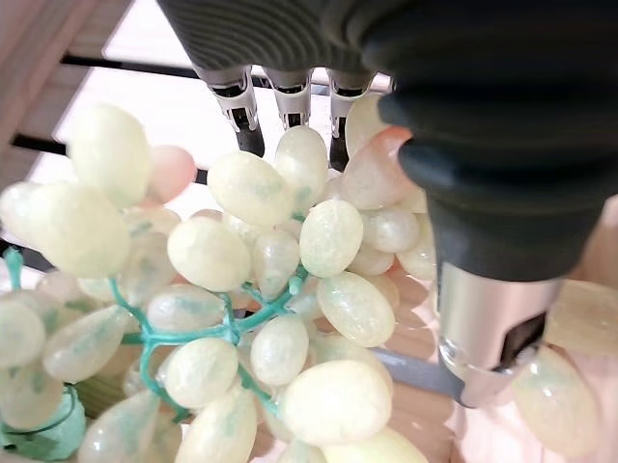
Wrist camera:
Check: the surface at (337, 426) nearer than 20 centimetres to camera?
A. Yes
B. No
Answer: A
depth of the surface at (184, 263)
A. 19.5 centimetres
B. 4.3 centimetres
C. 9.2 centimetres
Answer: C
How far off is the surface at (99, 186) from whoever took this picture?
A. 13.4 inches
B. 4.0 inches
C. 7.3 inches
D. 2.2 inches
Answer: B
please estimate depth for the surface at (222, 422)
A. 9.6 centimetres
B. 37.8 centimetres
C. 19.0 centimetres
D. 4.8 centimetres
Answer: A
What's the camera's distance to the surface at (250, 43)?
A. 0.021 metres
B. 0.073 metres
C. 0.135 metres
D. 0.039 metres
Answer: B
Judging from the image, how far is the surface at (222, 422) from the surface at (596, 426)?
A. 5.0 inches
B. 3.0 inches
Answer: A
